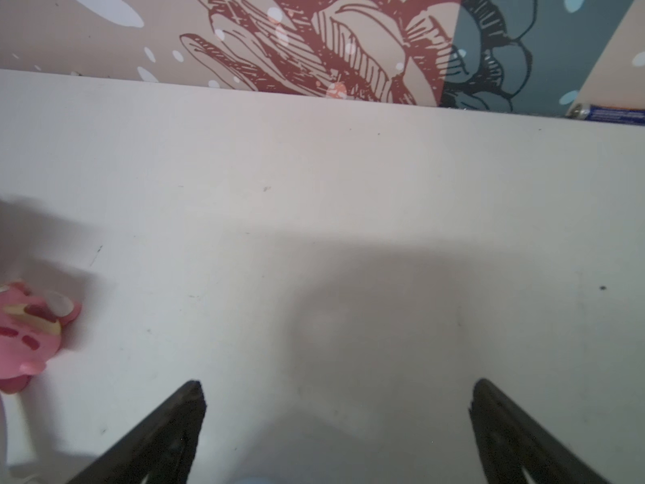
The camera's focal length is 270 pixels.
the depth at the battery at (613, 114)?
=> 0.170 m
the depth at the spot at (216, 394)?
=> 0.137 m
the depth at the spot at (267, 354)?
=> 0.140 m
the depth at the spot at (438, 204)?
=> 0.155 m
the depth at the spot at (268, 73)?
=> 0.237 m
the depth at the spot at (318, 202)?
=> 0.170 m
